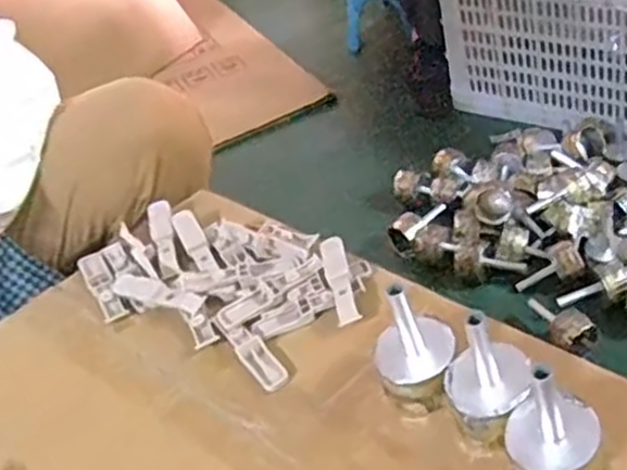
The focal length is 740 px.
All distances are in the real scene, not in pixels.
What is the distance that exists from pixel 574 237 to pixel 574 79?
1.395 ft

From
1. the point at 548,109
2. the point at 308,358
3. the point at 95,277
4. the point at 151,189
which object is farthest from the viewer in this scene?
the point at 548,109

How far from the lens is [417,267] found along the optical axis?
3.975ft

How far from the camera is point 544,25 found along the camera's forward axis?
1319mm

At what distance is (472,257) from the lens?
1.114m

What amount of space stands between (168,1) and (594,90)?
119.9 cm

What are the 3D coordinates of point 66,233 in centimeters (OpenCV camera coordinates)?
(-24.3, -0.4, 86.0)

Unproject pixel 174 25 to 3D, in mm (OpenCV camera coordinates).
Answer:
(-346, -553, 2065)

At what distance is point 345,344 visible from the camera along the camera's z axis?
638 mm

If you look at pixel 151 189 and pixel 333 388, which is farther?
pixel 151 189

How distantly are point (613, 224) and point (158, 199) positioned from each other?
0.672 meters

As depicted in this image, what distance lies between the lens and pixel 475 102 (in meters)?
1.540

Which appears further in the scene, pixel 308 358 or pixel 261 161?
pixel 261 161

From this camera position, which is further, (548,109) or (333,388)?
(548,109)

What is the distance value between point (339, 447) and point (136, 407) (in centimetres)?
18.6

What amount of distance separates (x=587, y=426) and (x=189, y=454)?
0.306 metres

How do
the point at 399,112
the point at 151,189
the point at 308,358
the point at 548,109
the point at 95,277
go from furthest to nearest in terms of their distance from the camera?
the point at 399,112, the point at 548,109, the point at 151,189, the point at 95,277, the point at 308,358

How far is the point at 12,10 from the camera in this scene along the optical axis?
188.3cm

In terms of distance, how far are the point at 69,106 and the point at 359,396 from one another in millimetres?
460

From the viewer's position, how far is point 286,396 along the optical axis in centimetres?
61.9

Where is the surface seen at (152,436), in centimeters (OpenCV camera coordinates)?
(-11.7, 15.6, 64.1)

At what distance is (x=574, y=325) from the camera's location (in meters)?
0.959

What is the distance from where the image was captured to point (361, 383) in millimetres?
601
